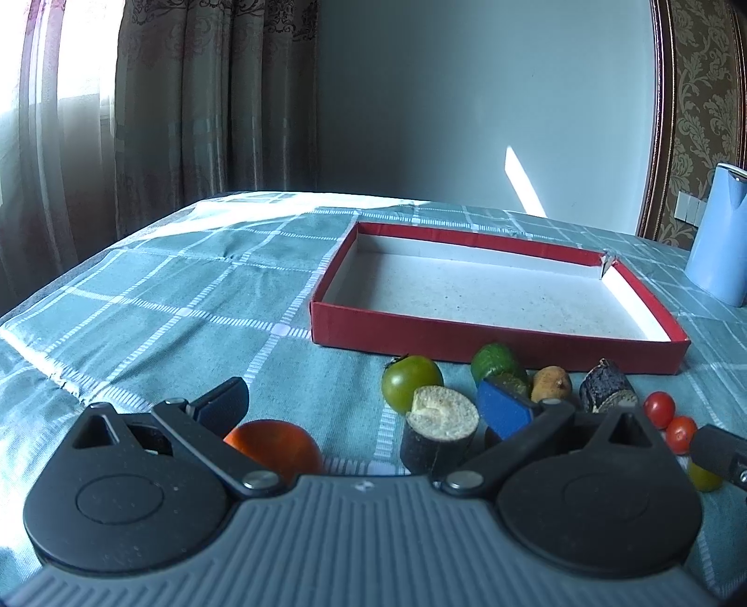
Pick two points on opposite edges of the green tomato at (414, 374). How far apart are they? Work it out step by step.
True span ≈ 3.3 cm
Opposite edges: (383, 398), (433, 361)
Span in the image = √((433 - 383)² + (398 - 361)²) = 62 px
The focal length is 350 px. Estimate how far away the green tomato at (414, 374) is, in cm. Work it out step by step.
Depth = focal length × true span / span in the image = 350 × 3.3 / 62 = 18.6 cm
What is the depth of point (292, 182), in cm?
124.3
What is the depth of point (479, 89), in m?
0.97
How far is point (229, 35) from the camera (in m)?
0.74
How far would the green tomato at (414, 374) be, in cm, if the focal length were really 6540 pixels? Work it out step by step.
Depth = focal length × true span / span in the image = 6540 × 3.3 / 62 = 348.1 cm
